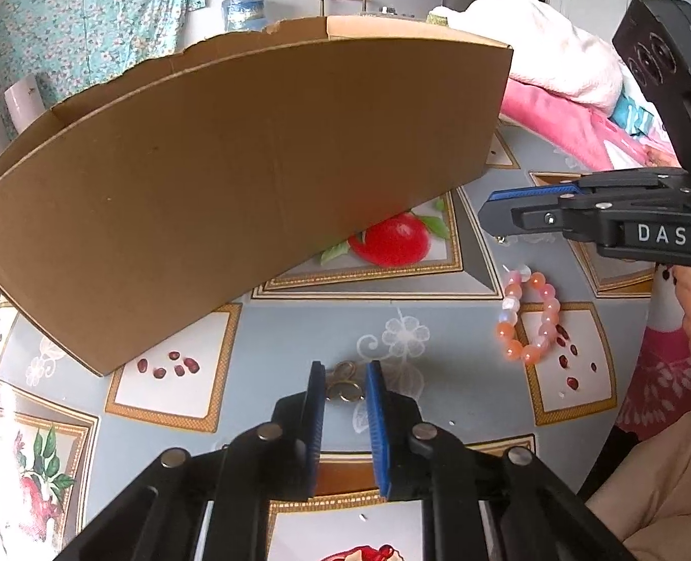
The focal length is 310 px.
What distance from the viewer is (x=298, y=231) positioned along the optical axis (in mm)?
151

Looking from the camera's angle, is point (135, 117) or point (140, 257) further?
point (140, 257)

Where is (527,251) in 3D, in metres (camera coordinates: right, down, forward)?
(0.118, -0.020, 0.178)

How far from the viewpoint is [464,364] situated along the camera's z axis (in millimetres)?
132

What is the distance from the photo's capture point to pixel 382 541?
0.281 ft

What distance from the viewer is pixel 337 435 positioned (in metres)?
0.114

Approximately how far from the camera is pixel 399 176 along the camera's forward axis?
16.9 cm

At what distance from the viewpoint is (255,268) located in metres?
0.149

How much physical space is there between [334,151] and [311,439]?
0.112 meters

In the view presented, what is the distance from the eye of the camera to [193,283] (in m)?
0.130

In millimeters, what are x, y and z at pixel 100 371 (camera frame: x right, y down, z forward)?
(-127, 45, 120)

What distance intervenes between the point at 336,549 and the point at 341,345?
89 mm

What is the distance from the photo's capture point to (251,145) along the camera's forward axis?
0.338 ft

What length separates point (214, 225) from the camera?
0.117 metres

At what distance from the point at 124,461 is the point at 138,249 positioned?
0.098m

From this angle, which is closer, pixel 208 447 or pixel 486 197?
pixel 208 447

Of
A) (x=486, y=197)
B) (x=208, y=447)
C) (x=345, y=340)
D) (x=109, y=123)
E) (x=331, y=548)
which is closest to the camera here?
(x=109, y=123)

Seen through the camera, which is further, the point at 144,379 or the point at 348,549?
the point at 144,379

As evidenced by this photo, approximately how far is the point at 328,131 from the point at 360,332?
0.091 metres

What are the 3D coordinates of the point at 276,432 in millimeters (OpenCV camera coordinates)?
(-18, 40, 75)

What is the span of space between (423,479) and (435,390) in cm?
6.4

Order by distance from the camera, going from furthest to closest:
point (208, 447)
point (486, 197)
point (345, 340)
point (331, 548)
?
point (486, 197)
point (345, 340)
point (208, 447)
point (331, 548)

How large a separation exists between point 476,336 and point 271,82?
14.0 cm
